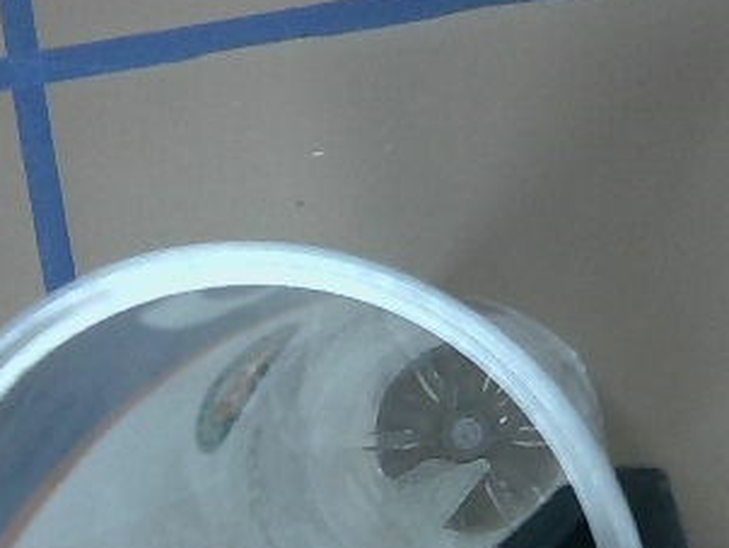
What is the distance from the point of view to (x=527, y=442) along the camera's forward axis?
0.309 m

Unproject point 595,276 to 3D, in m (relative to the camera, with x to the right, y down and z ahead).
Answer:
(0.065, 0.001, 0.313)

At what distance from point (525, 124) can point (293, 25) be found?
0.237 feet

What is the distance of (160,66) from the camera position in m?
0.336

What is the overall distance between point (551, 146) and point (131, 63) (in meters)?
0.124

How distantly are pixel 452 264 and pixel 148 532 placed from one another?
5.20 inches

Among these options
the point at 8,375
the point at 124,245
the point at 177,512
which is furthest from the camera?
the point at 124,245

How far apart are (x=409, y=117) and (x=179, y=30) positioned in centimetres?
7.1

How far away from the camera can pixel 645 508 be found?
145 mm

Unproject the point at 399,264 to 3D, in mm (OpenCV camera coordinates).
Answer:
(10, -3, 324)

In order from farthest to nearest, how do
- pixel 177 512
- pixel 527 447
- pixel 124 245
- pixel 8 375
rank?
1. pixel 124 245
2. pixel 527 447
3. pixel 177 512
4. pixel 8 375

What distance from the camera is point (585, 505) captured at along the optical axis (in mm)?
142

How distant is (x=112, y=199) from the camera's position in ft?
1.117

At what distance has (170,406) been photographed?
0.220 metres

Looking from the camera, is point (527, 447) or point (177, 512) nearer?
point (177, 512)

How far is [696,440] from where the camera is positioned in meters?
0.309

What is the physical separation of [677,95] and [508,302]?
75 millimetres

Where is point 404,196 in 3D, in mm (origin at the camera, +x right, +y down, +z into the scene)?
(12, -22, 323)

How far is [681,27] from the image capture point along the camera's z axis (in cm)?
30.6

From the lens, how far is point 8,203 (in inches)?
13.65

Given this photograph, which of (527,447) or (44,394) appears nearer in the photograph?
(44,394)

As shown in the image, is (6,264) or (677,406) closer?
(677,406)

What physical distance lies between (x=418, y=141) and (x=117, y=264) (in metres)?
0.095
